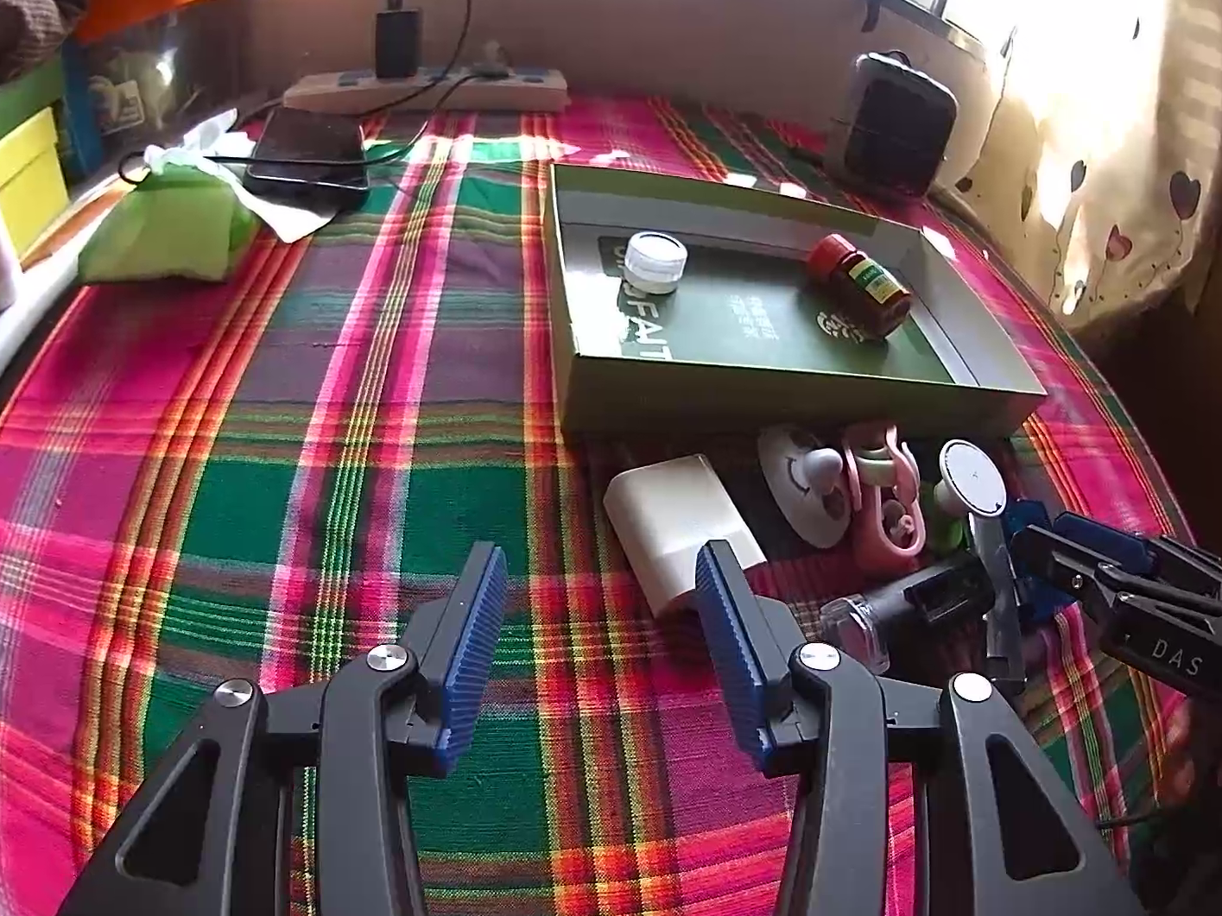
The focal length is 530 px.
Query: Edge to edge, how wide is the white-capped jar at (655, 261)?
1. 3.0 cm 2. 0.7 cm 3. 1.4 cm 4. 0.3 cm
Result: 1
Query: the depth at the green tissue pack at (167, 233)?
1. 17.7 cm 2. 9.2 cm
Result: 1
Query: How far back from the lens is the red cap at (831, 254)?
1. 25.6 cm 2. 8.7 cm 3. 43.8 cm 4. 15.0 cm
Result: 1
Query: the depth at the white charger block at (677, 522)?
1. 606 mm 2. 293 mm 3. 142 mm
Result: 3
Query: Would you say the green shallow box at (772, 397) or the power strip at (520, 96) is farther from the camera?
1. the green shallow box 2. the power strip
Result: 2
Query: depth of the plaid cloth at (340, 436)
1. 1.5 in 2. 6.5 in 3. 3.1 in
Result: 2
